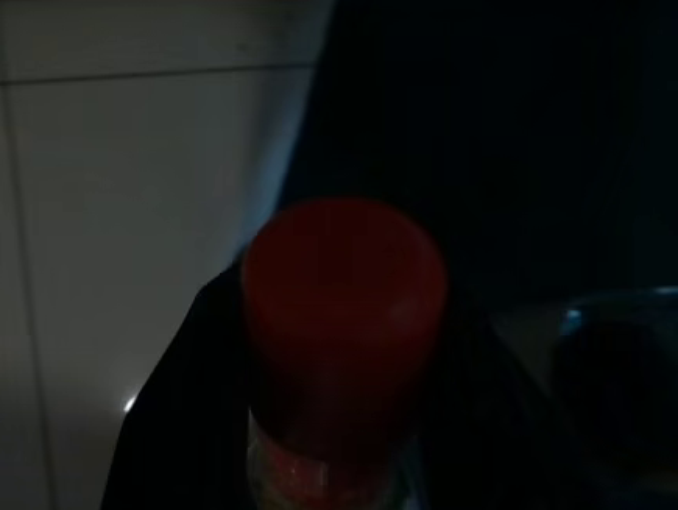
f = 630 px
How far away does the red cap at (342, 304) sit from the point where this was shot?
Close to 71 millimeters.
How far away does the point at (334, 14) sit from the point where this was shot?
Close to 617 millimeters.
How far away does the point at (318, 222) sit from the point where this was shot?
Close to 79 millimeters.
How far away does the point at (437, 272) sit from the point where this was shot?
Close to 78 millimeters.
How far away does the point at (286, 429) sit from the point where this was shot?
Close to 84 millimeters.
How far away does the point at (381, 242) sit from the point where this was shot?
Close to 77 millimeters.
